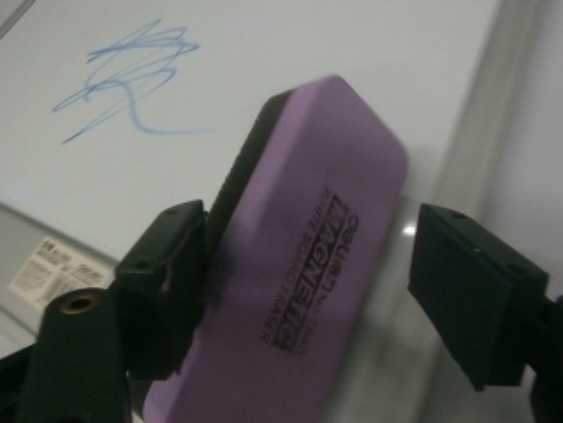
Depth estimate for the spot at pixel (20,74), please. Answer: approx. 31.3 cm
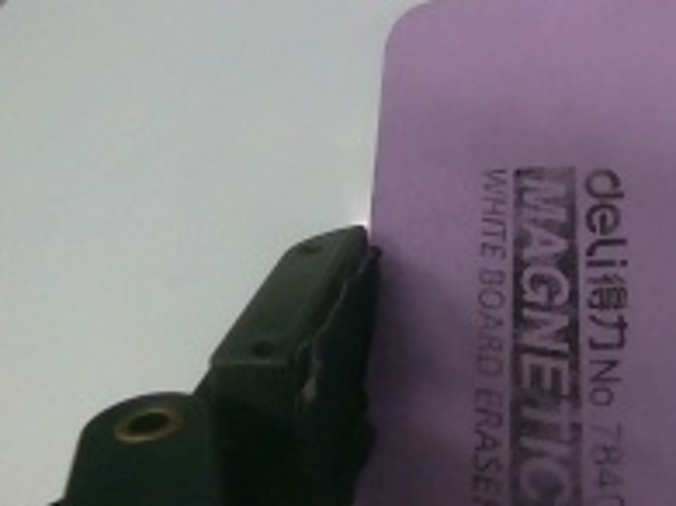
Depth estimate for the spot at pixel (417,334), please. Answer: approx. 8.9 cm
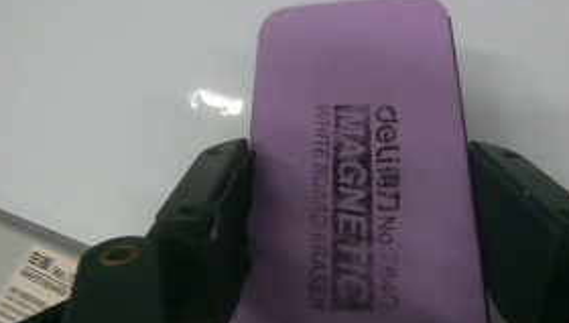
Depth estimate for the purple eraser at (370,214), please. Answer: approx. 8.4 cm
